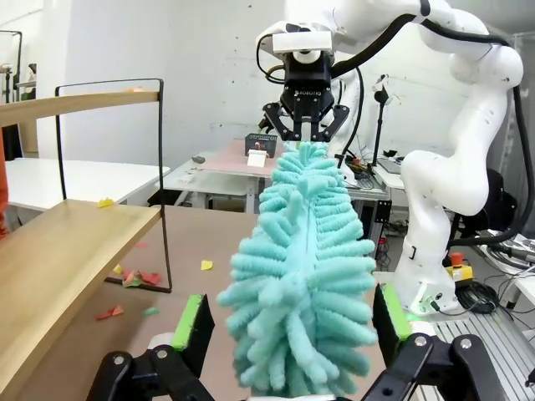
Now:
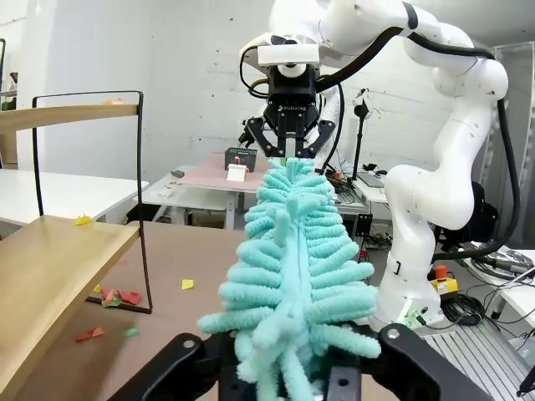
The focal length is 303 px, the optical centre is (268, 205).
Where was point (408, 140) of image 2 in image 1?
[428, 127]
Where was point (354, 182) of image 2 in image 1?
[374, 168]
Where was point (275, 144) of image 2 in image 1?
[291, 129]
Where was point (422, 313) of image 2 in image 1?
[437, 299]
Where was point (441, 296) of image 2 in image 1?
[456, 282]
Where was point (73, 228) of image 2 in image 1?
[96, 210]
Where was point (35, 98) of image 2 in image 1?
[57, 88]
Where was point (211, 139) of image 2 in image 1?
[232, 126]
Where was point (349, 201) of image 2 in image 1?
[368, 187]
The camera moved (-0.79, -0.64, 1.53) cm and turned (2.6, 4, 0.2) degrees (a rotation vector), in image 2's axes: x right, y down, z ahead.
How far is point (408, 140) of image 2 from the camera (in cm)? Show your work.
Match in image 1: (428, 127)
Lens distortion: too large to triangulate
Estimated depth ~ 323.9 cm
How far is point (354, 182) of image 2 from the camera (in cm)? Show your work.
Match in image 1: (374, 168)
Lens distortion: too large to triangulate
Estimated depth ~ 207.3 cm
